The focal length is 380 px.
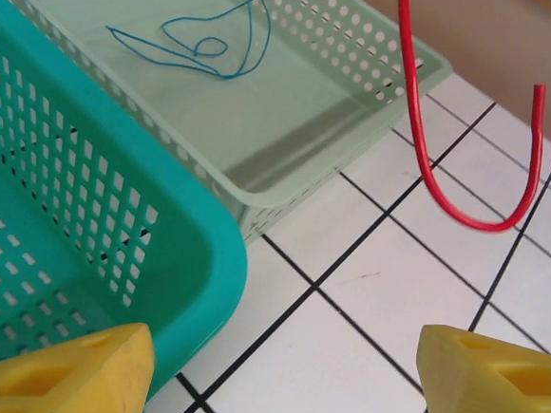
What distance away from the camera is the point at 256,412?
0.199m

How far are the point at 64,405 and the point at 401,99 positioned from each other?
26.0cm

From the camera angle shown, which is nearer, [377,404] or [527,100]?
[377,404]

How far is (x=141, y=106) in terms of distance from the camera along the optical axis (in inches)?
7.56

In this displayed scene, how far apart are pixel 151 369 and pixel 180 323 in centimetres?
1.9

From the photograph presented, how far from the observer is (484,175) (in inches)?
14.94

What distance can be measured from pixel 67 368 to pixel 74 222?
144 millimetres

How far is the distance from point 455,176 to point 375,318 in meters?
0.190

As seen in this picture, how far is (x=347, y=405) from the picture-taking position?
213 millimetres

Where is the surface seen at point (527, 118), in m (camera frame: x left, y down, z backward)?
(-0.347, -0.121, -0.507)

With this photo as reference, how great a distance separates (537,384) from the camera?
7.1cm

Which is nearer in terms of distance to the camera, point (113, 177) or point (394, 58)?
point (113, 177)

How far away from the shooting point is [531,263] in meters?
0.323

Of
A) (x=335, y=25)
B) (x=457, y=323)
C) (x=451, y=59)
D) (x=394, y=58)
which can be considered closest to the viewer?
(x=457, y=323)

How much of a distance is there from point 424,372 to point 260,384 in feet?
0.454

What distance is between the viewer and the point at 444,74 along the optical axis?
310mm

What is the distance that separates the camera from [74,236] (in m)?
0.204

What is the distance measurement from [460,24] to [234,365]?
53.5cm

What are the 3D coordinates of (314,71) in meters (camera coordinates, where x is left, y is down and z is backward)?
(-0.042, -0.143, -0.396)

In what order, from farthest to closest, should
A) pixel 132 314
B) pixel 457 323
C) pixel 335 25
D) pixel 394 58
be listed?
pixel 335 25, pixel 394 58, pixel 457 323, pixel 132 314

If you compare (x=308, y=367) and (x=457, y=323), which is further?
(x=457, y=323)

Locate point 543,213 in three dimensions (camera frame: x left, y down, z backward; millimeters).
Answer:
(-269, 7, -370)

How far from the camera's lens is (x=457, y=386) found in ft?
0.244
